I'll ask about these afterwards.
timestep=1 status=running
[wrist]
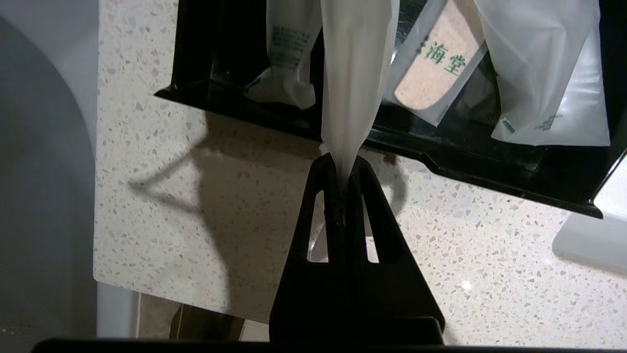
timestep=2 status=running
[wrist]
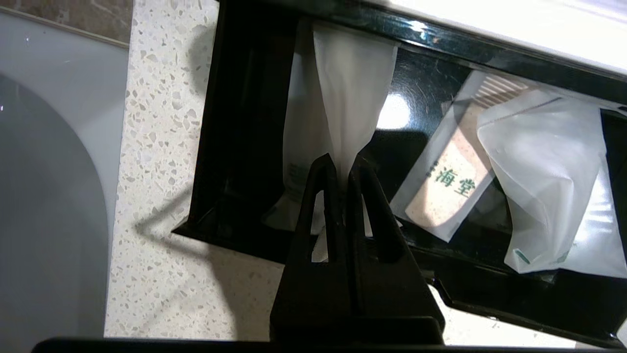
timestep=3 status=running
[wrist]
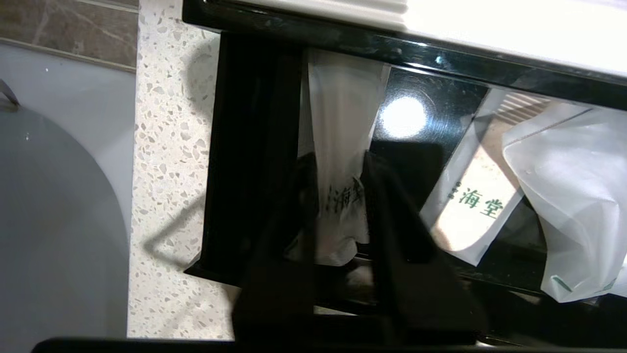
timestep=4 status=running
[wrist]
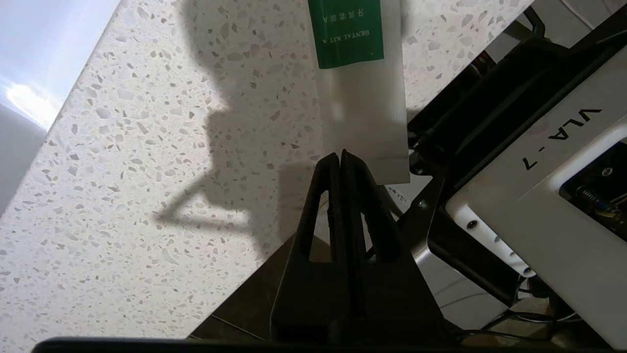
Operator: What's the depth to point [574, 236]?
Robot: Measured from the camera, point [574, 236] is 19.0 centimetres away.
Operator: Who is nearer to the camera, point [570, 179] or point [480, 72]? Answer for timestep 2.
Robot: Of point [570, 179] and point [480, 72], the shallower in depth is point [570, 179].
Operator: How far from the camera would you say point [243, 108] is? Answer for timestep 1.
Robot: Seen from the camera, point [243, 108] lies at a depth of 15.8 centimetres.
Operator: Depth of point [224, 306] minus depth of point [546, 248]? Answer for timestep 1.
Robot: The depth gap between point [546, 248] and the farther point [224, 306] is 3.4 centimetres.
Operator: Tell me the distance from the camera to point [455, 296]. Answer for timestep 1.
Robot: The camera is separated from point [455, 296] by 24.3 centimetres.
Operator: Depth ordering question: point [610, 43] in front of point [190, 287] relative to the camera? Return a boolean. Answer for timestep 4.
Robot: False
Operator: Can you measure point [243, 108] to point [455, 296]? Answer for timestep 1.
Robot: Point [243, 108] and point [455, 296] are 20.7 centimetres apart.
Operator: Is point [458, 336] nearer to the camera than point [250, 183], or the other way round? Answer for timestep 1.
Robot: Of point [250, 183] and point [458, 336], the one in front from the camera's view is point [250, 183].
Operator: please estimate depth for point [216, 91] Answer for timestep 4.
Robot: Point [216, 91] lies at roughly 14.4 centimetres from the camera.
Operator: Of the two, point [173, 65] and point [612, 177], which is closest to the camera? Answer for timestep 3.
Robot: Between point [173, 65] and point [612, 177], the one closer to the camera is point [612, 177].
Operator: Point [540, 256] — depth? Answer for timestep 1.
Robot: From the lens, point [540, 256] is about 22.6 centimetres away.
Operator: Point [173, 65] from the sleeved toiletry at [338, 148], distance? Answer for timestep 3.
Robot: The distance separating point [173, 65] and the sleeved toiletry at [338, 148] is roughly 10.5 centimetres.
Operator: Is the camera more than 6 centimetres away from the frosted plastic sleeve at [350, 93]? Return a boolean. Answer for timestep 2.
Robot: True
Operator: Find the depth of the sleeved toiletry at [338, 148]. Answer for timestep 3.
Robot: Looking through the camera, the sleeved toiletry at [338, 148] is about 12.2 centimetres away.
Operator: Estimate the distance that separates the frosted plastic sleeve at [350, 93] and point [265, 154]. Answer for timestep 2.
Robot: distance from the frosted plastic sleeve at [350, 93] to point [265, 154] is roughly 7.7 centimetres
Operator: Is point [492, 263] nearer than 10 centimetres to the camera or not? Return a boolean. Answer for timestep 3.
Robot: False
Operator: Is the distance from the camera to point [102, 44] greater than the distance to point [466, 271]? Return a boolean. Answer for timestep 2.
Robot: True
